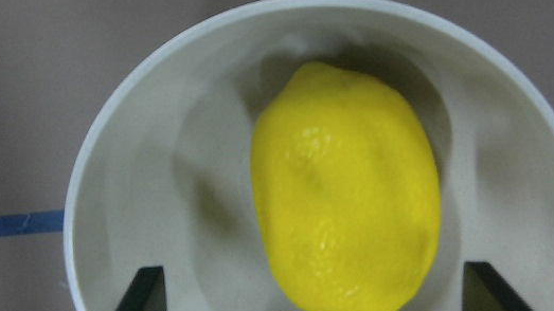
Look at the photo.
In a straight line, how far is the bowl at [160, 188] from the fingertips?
0.06 m
